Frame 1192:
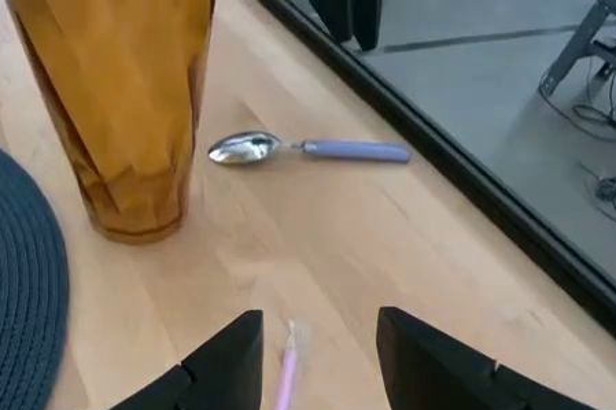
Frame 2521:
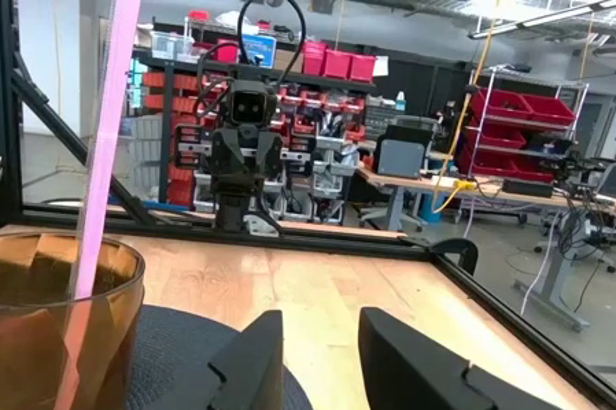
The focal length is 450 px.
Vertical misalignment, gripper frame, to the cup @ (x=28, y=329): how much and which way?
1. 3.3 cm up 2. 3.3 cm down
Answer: 2.
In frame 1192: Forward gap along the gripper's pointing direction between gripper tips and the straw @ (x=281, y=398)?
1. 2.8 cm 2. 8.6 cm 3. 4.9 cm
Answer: 2.
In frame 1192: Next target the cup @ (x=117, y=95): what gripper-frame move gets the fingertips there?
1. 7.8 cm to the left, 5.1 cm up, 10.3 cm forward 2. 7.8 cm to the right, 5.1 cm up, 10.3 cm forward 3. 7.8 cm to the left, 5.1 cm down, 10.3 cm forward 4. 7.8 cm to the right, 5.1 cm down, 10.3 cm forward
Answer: 1.
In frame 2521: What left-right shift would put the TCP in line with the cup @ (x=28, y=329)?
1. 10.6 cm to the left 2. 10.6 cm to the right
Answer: 1.
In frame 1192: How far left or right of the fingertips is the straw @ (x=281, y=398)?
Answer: 0.7 cm to the left.
